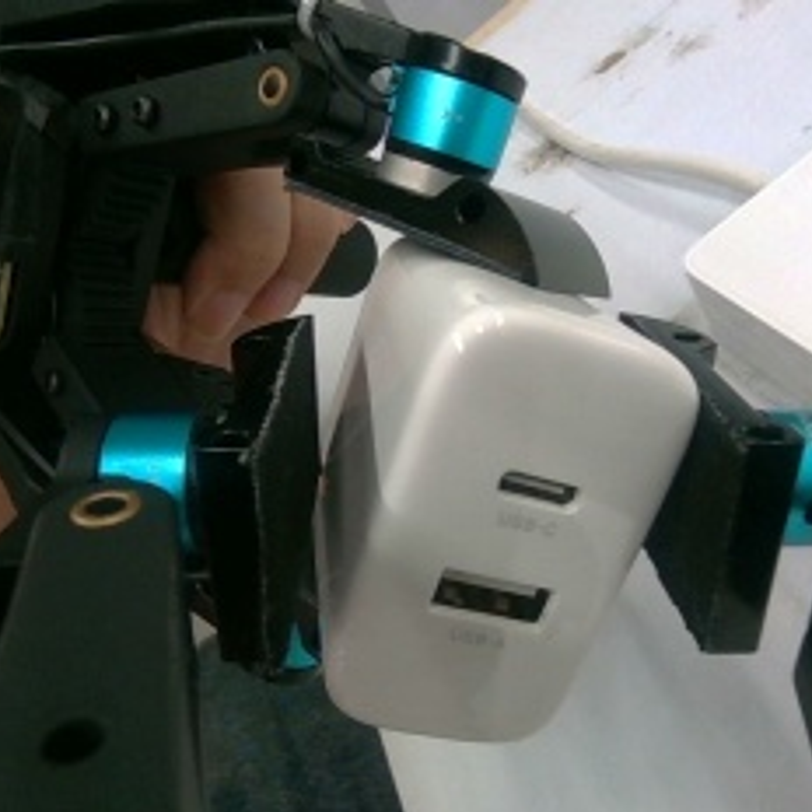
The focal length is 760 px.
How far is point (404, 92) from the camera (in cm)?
10.5
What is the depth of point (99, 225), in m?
0.143
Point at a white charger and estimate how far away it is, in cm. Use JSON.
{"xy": [516, 411], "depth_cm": 8.6}
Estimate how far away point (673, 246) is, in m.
0.263
